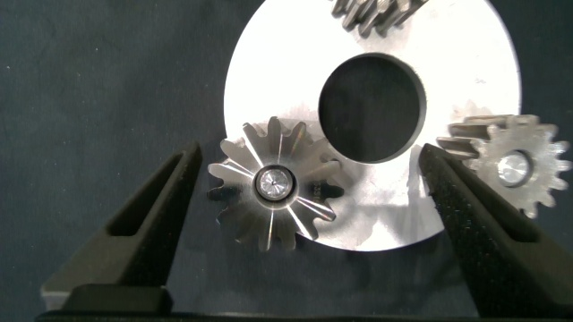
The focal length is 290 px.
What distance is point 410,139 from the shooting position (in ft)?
0.475

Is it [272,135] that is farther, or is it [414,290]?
[414,290]

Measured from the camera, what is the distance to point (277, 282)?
158 mm

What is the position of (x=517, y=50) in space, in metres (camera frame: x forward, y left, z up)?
(0.143, -0.115, 0.055)

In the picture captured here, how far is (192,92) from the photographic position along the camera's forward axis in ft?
0.475

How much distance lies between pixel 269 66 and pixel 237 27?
0.034 meters

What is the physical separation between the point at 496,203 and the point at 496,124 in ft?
0.138

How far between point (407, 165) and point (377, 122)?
0.026 metres

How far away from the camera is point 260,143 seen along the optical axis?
0.361 feet

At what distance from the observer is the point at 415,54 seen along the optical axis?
133 millimetres

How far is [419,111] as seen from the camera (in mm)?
144

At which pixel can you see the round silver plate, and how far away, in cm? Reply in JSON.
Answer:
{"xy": [466, 54], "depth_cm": 13.3}

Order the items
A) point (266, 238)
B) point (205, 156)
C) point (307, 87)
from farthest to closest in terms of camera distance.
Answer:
point (205, 156) > point (307, 87) > point (266, 238)

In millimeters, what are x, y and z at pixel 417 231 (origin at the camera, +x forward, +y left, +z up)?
(147, -67, -36)

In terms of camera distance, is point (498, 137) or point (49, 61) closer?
point (498, 137)

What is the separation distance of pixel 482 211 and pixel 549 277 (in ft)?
0.076

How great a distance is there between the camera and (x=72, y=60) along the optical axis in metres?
0.142

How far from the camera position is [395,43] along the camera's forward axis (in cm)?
13.1

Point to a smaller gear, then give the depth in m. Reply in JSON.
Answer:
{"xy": [515, 170], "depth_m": 0.117}

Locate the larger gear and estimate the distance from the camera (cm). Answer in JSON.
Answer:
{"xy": [272, 186], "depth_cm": 10.6}
